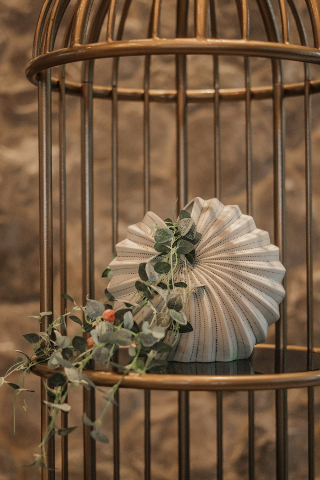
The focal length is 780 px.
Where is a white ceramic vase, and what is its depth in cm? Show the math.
Position in the image: (223, 278)
Edges: (138, 223), (268, 325)
Span in the image = √((268 - 138)² + (325 - 223)²) = 165 px
Physical span ≈ 21.9 cm
Depth = focal length · physical span / span in the image = 780 · 21.9 / 165 = 103.5 cm
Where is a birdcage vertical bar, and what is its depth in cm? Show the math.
Position in the image: (62, 241)
Edges: (62, 68), (65, 477)
Span in the image = √((65 - 62)² + (477 - 68)²) = 409 px
Physical span ≈ 58.4 cm
Depth = focal length · physical span / span in the image = 780 · 58.4 / 409 = 111.4 cm
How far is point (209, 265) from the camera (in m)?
1.031
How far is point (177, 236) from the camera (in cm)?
102.8
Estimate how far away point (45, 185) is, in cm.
106.1
